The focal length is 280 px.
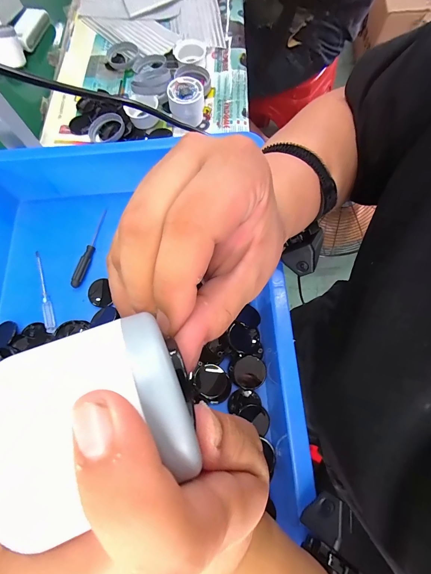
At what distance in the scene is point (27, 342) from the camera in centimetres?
34.5

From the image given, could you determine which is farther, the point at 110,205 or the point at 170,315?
the point at 110,205

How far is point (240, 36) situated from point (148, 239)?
2.068 feet

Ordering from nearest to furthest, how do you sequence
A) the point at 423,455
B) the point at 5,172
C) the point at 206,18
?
the point at 423,455 → the point at 5,172 → the point at 206,18

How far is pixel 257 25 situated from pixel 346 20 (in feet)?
0.78

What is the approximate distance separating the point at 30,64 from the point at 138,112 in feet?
1.03

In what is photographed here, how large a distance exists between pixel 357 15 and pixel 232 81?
0.59 metres

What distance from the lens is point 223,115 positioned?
1.524 feet

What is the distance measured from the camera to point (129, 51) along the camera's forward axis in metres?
0.53

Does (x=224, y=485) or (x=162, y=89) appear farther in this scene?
(x=162, y=89)

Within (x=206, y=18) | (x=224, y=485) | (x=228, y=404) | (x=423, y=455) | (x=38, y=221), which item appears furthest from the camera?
(x=206, y=18)

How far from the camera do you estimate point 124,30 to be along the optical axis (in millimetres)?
560

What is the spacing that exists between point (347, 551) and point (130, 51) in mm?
895

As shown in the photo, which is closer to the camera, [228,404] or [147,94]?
[228,404]

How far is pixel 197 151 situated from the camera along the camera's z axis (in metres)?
0.13

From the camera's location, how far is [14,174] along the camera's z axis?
0.38m

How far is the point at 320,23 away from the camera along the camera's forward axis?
72.1cm

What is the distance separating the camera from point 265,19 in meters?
0.73

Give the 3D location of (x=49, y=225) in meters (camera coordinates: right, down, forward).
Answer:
(-0.241, -0.089, 0.413)

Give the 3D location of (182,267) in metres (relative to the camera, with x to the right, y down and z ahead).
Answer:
(-0.012, -0.007, 0.105)

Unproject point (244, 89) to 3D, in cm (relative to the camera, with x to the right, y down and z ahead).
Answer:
(4.9, -33.5, 48.1)

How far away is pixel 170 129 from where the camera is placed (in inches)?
18.44

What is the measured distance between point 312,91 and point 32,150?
88.8 centimetres
